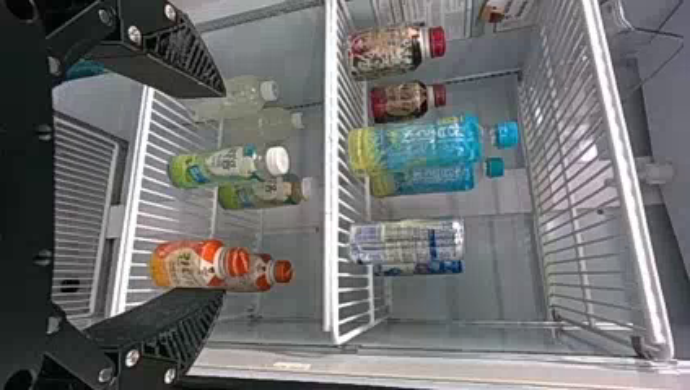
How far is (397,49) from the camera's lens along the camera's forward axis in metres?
0.45

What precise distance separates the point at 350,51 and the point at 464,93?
0.34 metres

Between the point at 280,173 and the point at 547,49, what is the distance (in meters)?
0.42

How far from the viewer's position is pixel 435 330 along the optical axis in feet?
1.75

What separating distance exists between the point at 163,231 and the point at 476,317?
53.8cm

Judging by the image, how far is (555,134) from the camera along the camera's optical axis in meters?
0.50

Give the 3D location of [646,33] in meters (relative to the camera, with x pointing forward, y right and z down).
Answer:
(0.578, 0.488, -0.265)

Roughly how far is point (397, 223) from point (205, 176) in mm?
291

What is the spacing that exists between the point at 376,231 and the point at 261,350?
0.19m

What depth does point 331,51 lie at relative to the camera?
429mm

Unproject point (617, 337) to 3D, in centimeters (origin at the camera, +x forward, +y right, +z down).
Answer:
(35.6, 27.1, 14.6)

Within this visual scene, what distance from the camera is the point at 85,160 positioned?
0.88 m

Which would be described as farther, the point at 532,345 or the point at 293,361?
the point at 532,345

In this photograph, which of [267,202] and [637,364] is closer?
[637,364]

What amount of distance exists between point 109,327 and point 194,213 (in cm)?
52.1

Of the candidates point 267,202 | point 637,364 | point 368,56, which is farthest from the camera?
point 267,202

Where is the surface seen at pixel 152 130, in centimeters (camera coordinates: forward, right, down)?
(54.5, -30.7, -9.7)

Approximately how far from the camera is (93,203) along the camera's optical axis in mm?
891

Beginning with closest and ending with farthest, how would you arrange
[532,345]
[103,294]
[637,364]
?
[637,364], [532,345], [103,294]

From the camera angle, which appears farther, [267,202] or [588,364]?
[267,202]

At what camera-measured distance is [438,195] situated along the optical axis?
2.272ft

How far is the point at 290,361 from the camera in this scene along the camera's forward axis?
0.34m

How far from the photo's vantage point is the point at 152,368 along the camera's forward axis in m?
0.12
